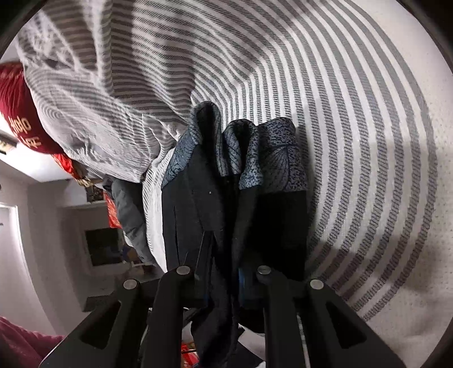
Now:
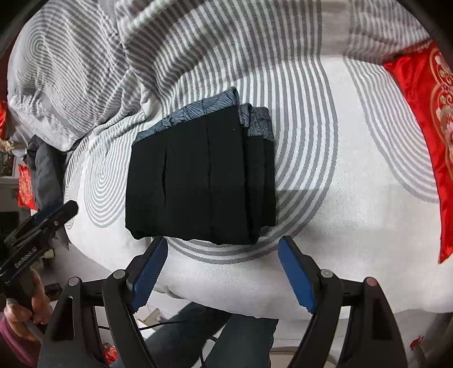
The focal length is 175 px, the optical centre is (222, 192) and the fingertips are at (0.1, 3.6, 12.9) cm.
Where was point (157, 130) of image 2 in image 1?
[167, 180]
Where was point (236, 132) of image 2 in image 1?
[213, 195]
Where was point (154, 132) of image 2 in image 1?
[166, 181]
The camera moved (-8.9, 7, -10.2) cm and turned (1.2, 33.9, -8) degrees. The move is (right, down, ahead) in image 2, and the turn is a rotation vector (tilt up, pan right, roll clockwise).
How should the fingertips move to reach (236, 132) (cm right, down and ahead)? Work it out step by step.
In image 1: (213, 195)
Lens distortion: small
Without the rotation = (213, 195) rotated by (-1.2, -33.9, 8) degrees = (90, 190)
Disparity in x = 90 - 236 = -146 px
Pixels from centre = 90 - 222 = -132 px
Depth = (focal length * move right - pixels from centre * move ahead) / disparity = (175 * (-8.9) - (-132) * (-10.2)) / (-146) = (-1557.5 - 1346.4) / (-146) = -2903.9 / (-146) = 19.9 cm
Right of the camera ~ 1.7 cm
Down from the camera ~ -7.2 cm
Offset = (right, down, depth) - fingertips = (1.7, -7.2, 19.9) - (0.1, 3.6, 12.9) = (1.6, -10.8, 7.0) cm
Is that point where the fingertips would close? no
